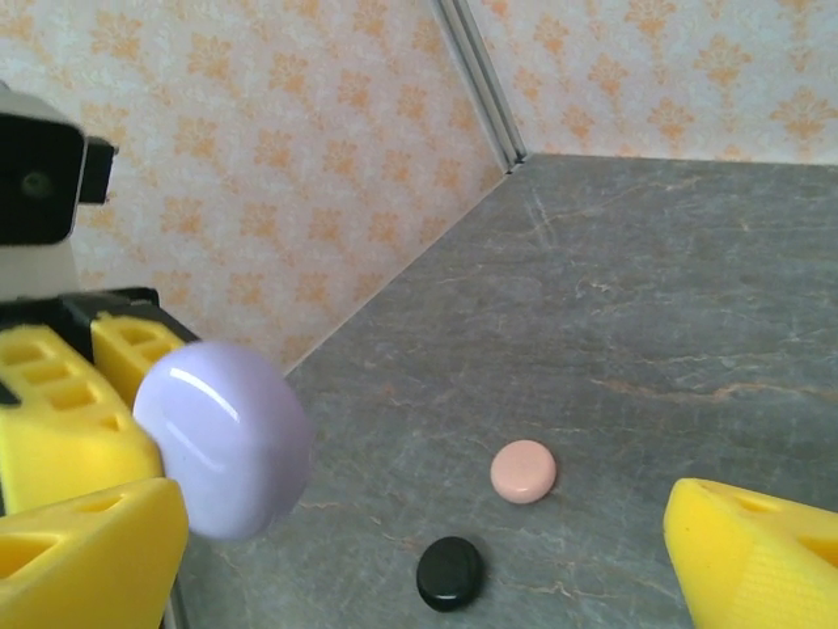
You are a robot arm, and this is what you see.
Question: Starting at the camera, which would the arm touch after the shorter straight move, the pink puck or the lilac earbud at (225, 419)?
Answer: the lilac earbud

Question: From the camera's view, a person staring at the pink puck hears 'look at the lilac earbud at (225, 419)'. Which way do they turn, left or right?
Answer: left

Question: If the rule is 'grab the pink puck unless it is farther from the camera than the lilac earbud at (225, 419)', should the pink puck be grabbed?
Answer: no

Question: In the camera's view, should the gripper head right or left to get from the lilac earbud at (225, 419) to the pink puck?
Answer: right

